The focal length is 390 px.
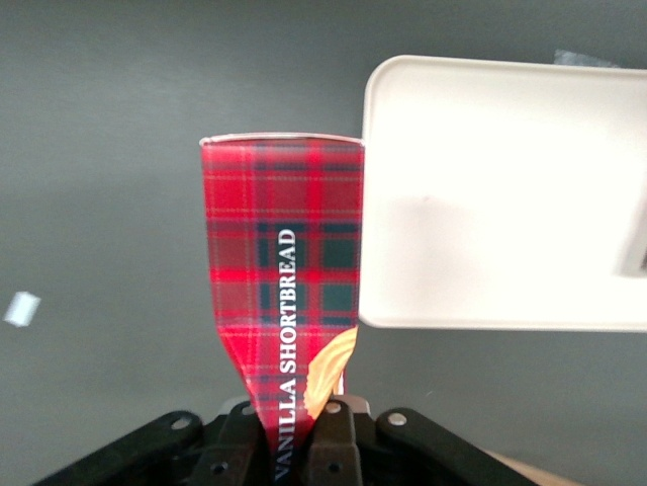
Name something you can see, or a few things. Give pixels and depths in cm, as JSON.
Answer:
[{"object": "tray", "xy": [485, 203], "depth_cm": 39.7}, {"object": "red tartan box", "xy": [283, 273], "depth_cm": 9.8}]

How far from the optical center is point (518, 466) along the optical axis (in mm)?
486

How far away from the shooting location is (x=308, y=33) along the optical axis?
13.68 inches

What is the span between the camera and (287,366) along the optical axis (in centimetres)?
10.4

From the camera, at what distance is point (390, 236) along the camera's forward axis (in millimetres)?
400

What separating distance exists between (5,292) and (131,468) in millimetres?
411

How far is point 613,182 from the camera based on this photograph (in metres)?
0.40

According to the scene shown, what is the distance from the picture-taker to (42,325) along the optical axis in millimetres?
406

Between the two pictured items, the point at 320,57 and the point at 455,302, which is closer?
the point at 320,57

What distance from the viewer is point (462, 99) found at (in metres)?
0.37

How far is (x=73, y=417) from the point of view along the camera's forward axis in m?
0.44

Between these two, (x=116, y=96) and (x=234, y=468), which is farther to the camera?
(x=116, y=96)

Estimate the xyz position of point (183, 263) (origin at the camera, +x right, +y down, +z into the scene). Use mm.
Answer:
(-145, 16, 397)

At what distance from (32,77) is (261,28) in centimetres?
20.6

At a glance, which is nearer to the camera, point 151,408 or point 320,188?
point 320,188

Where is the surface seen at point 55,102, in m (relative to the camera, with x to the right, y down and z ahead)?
(-0.244, -0.131, 0.350)

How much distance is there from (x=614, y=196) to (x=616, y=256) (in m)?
0.07

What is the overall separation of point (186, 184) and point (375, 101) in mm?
196
